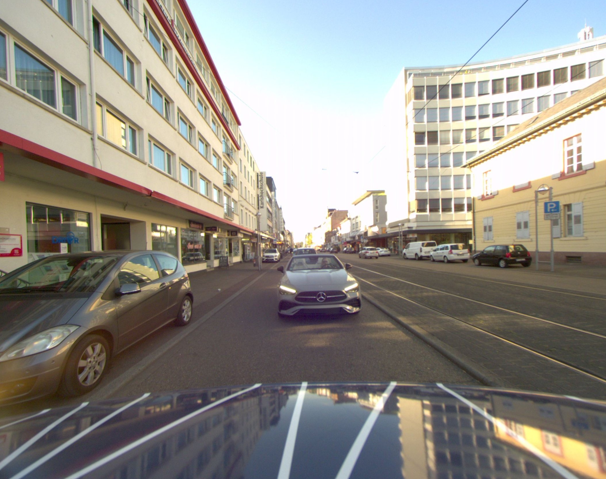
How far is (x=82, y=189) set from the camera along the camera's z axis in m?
7.11

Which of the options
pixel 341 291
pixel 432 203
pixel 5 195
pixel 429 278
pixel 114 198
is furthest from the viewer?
pixel 432 203

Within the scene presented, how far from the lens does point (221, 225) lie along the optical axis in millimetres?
19080

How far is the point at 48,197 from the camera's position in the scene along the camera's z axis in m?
6.99

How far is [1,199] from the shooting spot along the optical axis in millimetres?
5869

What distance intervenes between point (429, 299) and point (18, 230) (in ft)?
34.6

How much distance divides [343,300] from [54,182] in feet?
23.7

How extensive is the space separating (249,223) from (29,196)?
1129 inches

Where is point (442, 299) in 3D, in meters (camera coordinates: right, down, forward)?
(4.12, 1.74, 7.56)

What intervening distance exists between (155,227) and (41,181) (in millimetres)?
8403

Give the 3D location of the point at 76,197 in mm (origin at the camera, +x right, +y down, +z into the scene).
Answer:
(-6623, -1219, 7846)

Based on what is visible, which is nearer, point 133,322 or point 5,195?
point 133,322

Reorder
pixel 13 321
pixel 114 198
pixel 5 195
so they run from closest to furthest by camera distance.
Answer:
pixel 13 321 → pixel 5 195 → pixel 114 198

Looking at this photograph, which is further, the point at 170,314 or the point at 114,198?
the point at 114,198

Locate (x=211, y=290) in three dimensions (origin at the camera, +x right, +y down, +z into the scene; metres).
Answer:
(-3.81, 2.13, 10.98)

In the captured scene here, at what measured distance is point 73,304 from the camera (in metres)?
3.15

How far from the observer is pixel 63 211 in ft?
24.2

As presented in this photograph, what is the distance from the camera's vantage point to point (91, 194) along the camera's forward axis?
7547mm

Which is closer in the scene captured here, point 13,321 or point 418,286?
point 13,321

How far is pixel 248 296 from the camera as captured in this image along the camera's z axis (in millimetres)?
9473

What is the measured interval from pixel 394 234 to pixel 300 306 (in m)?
38.4

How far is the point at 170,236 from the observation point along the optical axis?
14315 mm

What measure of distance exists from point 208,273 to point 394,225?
3532 centimetres
